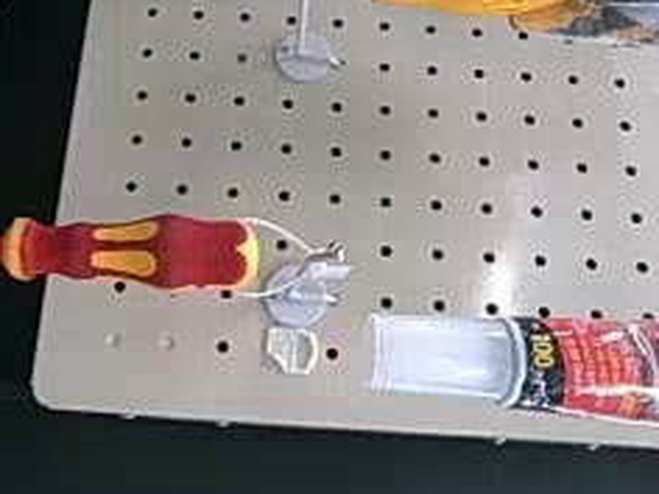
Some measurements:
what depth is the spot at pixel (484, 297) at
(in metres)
0.351 metres
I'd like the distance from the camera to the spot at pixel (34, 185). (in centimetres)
35.1 centimetres
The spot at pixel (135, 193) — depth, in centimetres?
33.4 centimetres
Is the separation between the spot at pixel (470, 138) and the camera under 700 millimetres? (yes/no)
Yes
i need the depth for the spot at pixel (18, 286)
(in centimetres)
33.3 centimetres
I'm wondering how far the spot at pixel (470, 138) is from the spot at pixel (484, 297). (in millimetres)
96 millimetres
